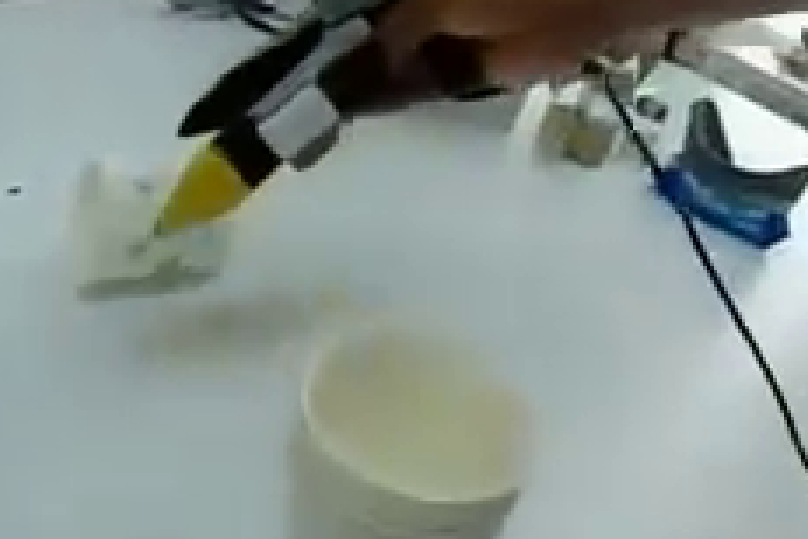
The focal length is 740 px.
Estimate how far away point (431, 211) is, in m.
0.620
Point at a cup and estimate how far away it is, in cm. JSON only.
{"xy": [410, 446], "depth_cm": 24.3}
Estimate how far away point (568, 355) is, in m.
0.485
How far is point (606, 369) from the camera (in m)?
0.481
